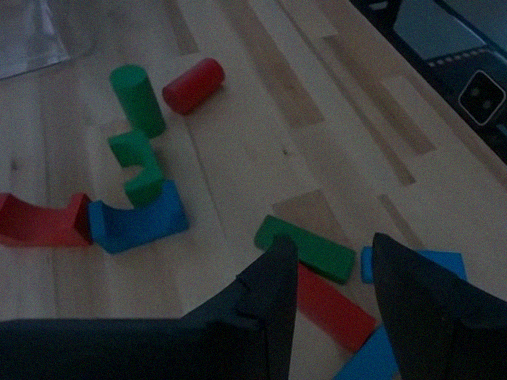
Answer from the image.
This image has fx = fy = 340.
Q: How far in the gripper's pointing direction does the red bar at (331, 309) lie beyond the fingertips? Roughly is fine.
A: roughly 9 centimeters
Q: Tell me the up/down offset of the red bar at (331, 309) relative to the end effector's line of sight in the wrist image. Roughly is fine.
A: down by 10 centimeters
